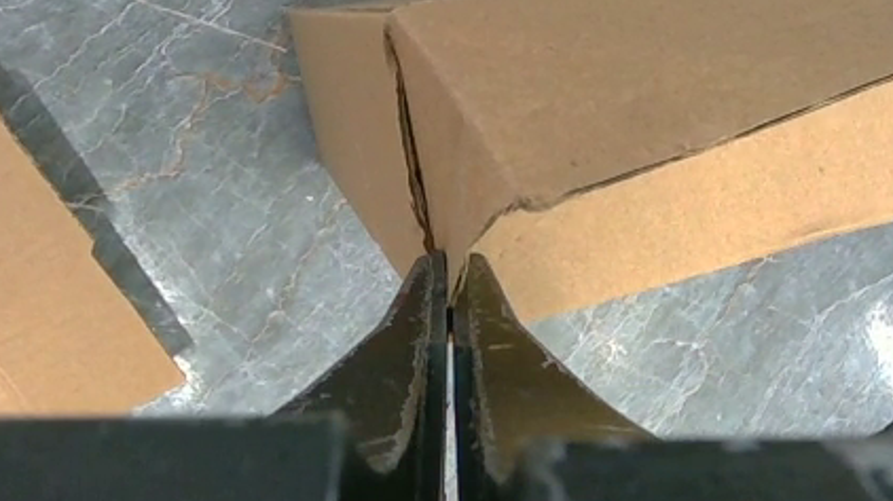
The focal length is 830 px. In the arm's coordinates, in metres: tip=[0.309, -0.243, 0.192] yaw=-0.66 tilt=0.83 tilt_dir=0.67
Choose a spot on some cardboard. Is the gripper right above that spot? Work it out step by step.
Cardboard: at (642, 123)
Spot straight below the gripper: (335, 187)
Error right in the image ≈ 0.028 m
Error up in the image ≈ 0.026 m
Image right, in the arm's axes = (cos(yaw), sin(yaw)) = (cos(-0.66), sin(-0.66)) = (0.790, -0.613)
Image up, in the arm's axes = (-sin(yaw), cos(yaw)) = (0.613, 0.790)
Move = error right × image right + error up × image up = 0.028 × (0.790, -0.613) + 0.026 × (0.613, 0.790) = (0.038, 0.003) m
New position = tip + move = (0.309, -0.243) + (0.038, 0.003) = (0.347, -0.240) m
Distance to move = √(0.038² + 0.003²) = 0.038 m
Lined up (within 0.02 m)? 0.038 ≥ 0.02, so no
